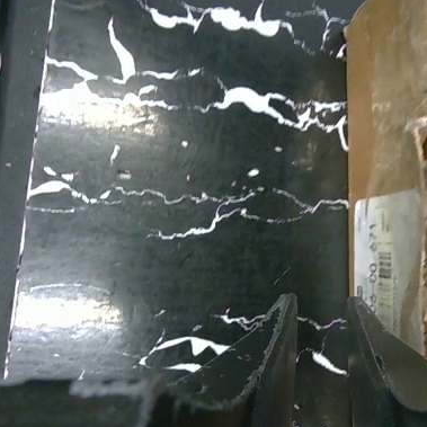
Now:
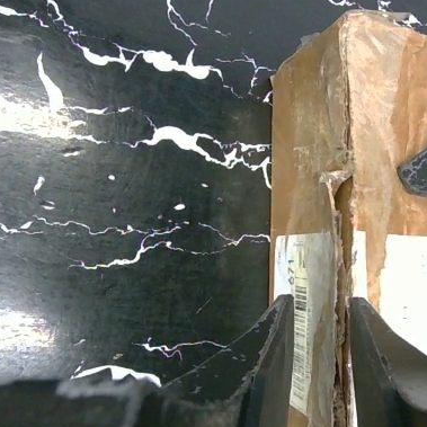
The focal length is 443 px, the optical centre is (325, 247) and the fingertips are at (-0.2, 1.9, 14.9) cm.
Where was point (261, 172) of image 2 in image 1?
[337, 134]
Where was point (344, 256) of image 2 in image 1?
out of view
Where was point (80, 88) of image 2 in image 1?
[151, 52]
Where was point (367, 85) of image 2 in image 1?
out of view
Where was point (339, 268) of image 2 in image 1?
out of view
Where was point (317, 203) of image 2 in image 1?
[401, 159]
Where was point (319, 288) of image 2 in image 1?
[406, 253]
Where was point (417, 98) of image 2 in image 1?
out of view
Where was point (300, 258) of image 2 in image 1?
[383, 221]
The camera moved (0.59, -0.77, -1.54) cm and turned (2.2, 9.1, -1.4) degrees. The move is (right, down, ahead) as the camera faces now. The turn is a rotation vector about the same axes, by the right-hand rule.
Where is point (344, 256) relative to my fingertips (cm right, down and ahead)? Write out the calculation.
In image 1: out of view, so can't triangulate
Depth by eye ≈ 16.0 cm
Right of the camera = (x − centre x) × depth / focal length = (344 − 325) × 16.0 / 443 = 0.7 cm
Down from the camera = (y − centre y) × depth / focal length = (256 − 247) × 16.0 / 443 = 0.3 cm
Offset = (right, down, depth) − fingertips = (0.7, 0.3, 16.0) − (-0.2, 1.9, 14.9) = (0.9, -1.6, 1.1) cm
Between the fingers? no
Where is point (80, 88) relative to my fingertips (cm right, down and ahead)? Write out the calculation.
In image 1: (151, 52)
Lens distortion: small
With the camera's turn undone = (151, 52) rotated by (-2.2, -9.1, 1.4) degrees = (73, 52)
Disparity in y = 52 − 88 = -36 px
Pixels from centre = 52 − 247 = -195 px
Depth = (focal length × move down − pixels from centre × move ahead) / disparity = (443 × (-0.77) − (-195) × (-1.54)) / (-36) = (-341.11 − 300.3) / (-36) = -641.41 / (-36) = 17.8 cm
Right of the camera ≈ -10.0 cm
Down from the camera ≈ -6.5 cm
Offset = (right, down, depth) − fingertips = (-10.0, -6.5, 17.8) − (-0.2, 1.9, 14.9) = (-9.8, -8.4, 2.9) cm
Between the fingers? no
